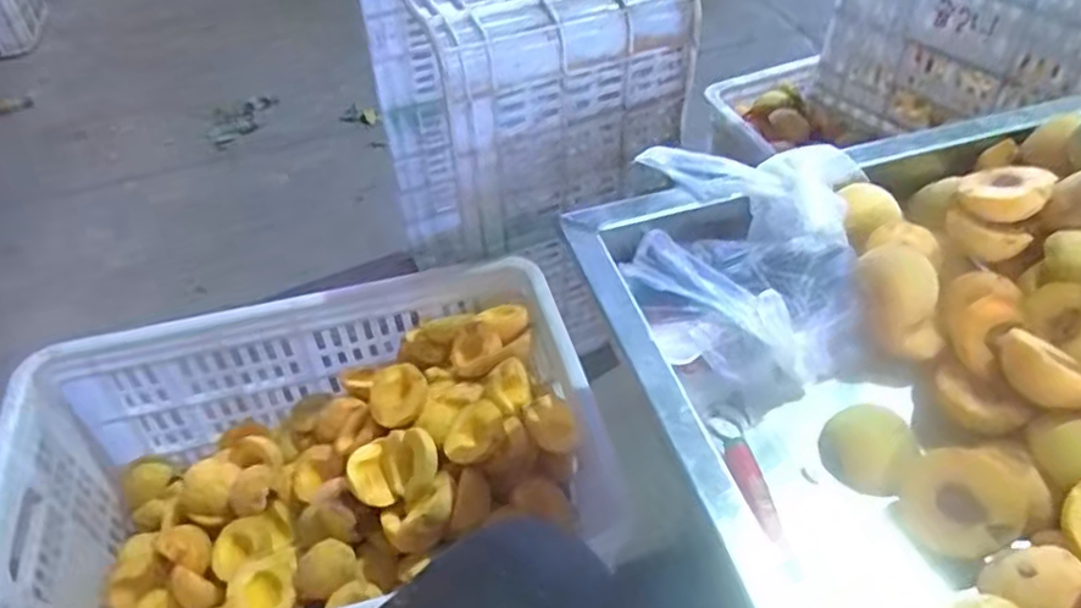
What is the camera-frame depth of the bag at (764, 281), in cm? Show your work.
Edges: (743, 163), (743, 428)
Actual size parallel to the image plane ~ 19.8 cm
Size in the image = 428 - 163 = 265 px
Focal length ~ 770 px
Depth = focal length * actual size / size in the image = 770 * 19.8 / 265 = 57.5 cm
